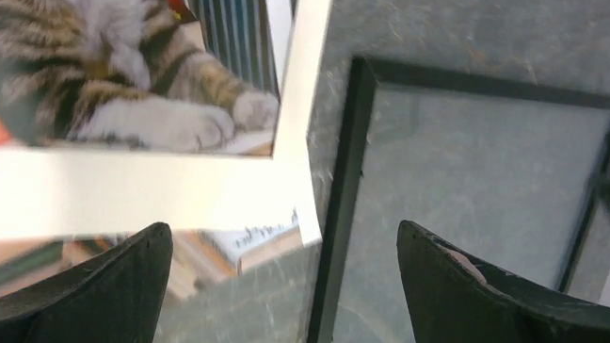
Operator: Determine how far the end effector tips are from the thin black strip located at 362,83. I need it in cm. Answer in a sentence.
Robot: From the fingertips, the distance to the thin black strip located at 362,83 comes to 17.0 cm.
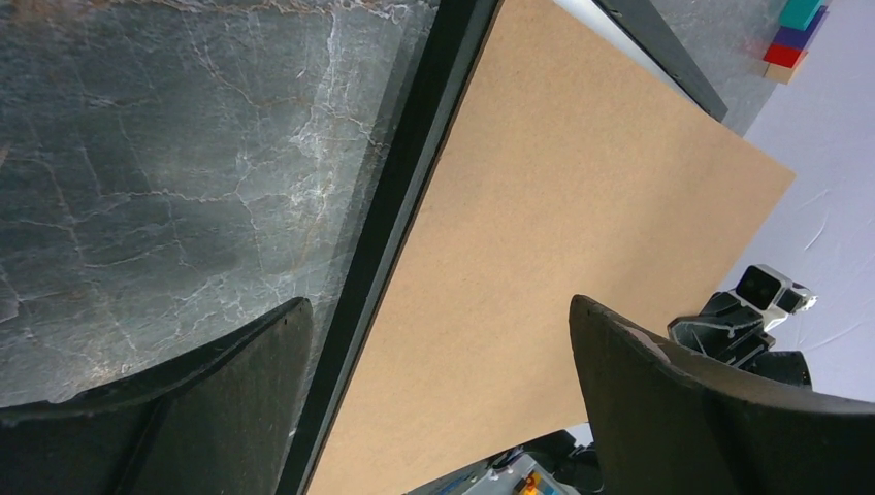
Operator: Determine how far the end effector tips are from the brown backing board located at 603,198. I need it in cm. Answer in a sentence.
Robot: From the fingertips, the distance to the brown backing board located at 603,198 comes to 15.9 cm.
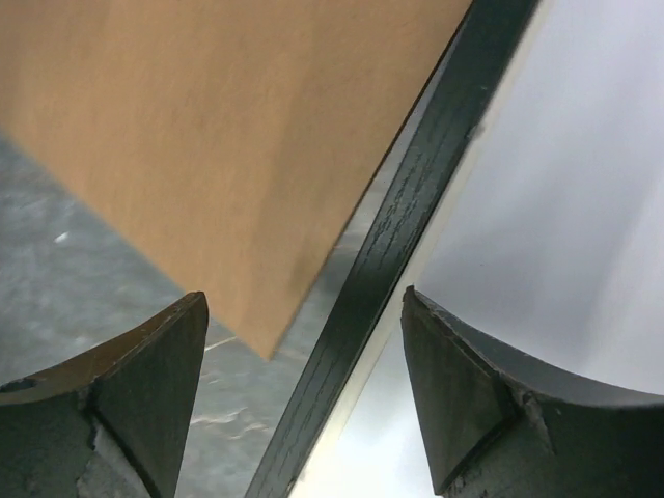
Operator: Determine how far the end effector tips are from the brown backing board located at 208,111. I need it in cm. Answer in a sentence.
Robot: From the fingertips, the distance to the brown backing board comes to 9.7 cm.
